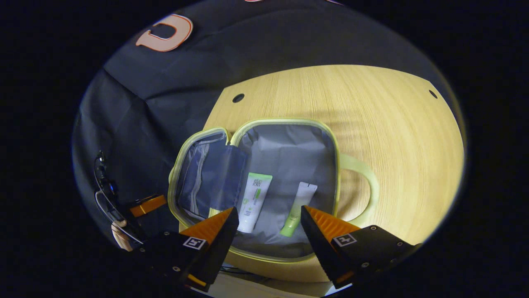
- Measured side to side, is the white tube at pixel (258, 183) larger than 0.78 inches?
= Yes.
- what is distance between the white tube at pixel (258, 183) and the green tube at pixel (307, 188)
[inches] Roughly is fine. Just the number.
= 4
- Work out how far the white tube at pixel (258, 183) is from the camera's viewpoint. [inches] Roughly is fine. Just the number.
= 11
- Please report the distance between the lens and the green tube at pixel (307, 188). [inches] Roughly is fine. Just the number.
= 9
